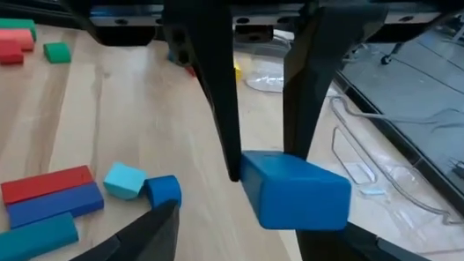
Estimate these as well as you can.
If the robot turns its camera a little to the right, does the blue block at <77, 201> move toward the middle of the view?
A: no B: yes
A

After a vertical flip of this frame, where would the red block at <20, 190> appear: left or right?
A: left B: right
A

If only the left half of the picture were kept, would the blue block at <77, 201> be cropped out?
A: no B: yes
A

